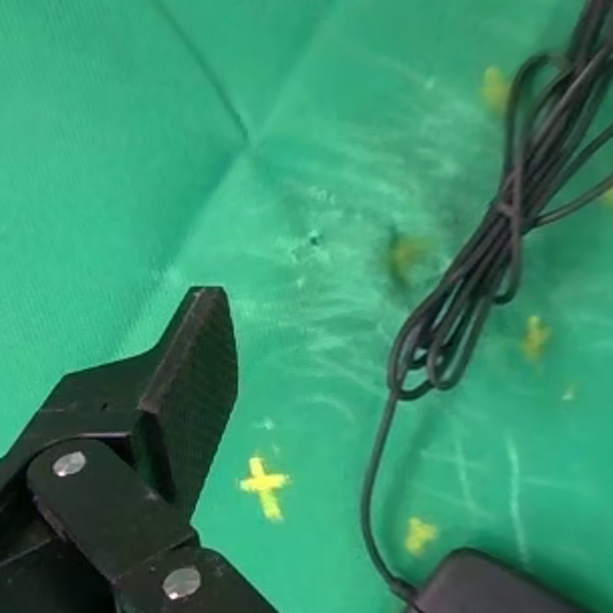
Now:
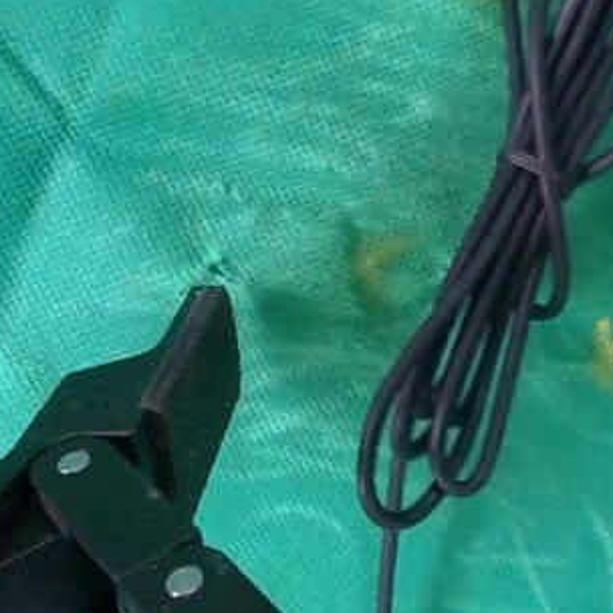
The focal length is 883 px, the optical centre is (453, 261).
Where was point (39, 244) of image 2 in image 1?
[216, 209]
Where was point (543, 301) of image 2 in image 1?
[501, 293]
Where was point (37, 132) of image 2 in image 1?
[230, 144]
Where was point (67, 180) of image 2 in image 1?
[240, 174]
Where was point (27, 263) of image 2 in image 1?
[207, 219]
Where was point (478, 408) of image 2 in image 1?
[455, 348]
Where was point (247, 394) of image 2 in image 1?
[313, 321]
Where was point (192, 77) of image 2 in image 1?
[323, 128]
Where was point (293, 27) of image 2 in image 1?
[384, 109]
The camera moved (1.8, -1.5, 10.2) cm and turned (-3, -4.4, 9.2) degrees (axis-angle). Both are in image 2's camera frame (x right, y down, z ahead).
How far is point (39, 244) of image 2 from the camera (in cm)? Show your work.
Same point in image 1: (216, 209)
Lens distortion: small
Corrected for the turn = (216, 209) rotated by (3, 4.4, -9.2) degrees = (278, 197)
Disparity in x = 278 - 39 = 239 px
Pixels from centre = 278 - 453 = -175 px
Depth = (focal length × move right - pixels from centre × move ahead) / disparity = (883 × 1.8 - (-175) × 10.2) / 239 = (1589.4 - (-1785)) / 239 = 3374.4 / 239 = 14.1 cm
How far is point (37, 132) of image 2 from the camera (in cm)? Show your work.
Same point in image 1: (230, 144)
Lens distortion: small
Corrected for the turn = (230, 144) rotated by (3, 4.4, -9.2) degrees = (280, 131)
Disparity in x = 280 - 37 = 243 px
Pixels from centre = 280 - 453 = -173 px
Depth = (focal length × move right - pixels from centre × move ahead) / disparity = (883 × 1.8 - (-173) × 10.2) / 243 = (1589.4 - (-1764.6)) / 243 = 3354 / 243 = 13.8 cm
